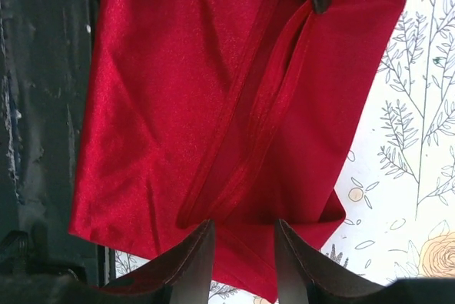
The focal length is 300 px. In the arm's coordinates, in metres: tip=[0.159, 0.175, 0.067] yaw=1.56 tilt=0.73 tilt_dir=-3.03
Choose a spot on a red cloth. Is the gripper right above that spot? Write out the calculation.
Red cloth: at (226, 104)
Going straight down, the gripper lands at: (252, 206)
Error right in the image ≈ -0.017 m
Error up in the image ≈ 0.066 m
Image right, in the arm's axes = (cos(yaw), sin(yaw)) = (cos(1.56), sin(1.56)) = (0.011, 1.000)
Image up, in the arm's axes = (-sin(yaw), cos(yaw)) = (-1.000, 0.011)
Move = error right × image right + error up × image up = -0.017 × (0.011, 1.000) + 0.066 × (-1.000, 0.011) = (-0.066, -0.016) m
Goal = tip + move = (0.159, 0.175) + (-0.066, -0.016) = (0.093, 0.159) m
Length of the move = √((-0.066)² + (-0.016)²) = 0.068 m
Lined up (within 0.02 m)? 0.068 ≥ 0.02, so no
